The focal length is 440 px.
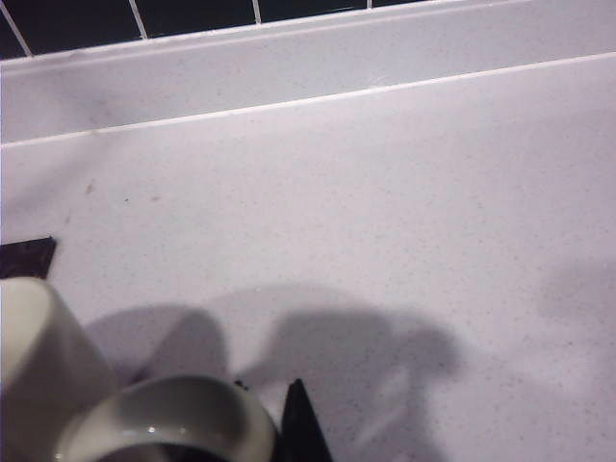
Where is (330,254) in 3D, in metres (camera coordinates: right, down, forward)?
(0.009, 0.013, 0.231)

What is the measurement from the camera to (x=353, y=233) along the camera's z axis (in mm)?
240

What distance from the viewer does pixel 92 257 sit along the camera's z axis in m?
0.242

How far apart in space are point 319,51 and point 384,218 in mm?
139

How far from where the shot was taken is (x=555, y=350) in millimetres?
186

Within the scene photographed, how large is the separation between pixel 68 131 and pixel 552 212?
0.328 meters

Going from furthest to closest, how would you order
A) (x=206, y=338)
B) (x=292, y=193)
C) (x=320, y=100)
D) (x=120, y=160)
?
(x=320, y=100) → (x=120, y=160) → (x=292, y=193) → (x=206, y=338)

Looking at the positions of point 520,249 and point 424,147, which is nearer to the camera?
point 520,249

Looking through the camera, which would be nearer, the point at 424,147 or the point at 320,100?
the point at 424,147

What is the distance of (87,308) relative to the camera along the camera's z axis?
0.717ft

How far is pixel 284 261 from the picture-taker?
0.756ft

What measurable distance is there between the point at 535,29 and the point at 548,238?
18.1 cm

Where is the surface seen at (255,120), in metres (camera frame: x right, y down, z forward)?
(-0.043, -0.080, 0.323)

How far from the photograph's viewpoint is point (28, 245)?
0.250 metres

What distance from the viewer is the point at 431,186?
0.261m

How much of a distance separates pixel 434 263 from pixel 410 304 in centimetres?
2.9

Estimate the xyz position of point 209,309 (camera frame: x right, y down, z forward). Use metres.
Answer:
(-0.051, 0.039, 0.214)

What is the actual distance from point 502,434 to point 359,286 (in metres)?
0.086

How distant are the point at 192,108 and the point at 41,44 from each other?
0.339ft

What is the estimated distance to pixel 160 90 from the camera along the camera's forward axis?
31.3 cm

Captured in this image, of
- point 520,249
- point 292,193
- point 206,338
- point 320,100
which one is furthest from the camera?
point 320,100

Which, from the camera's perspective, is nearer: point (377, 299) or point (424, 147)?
point (377, 299)

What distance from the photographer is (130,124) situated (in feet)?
1.074
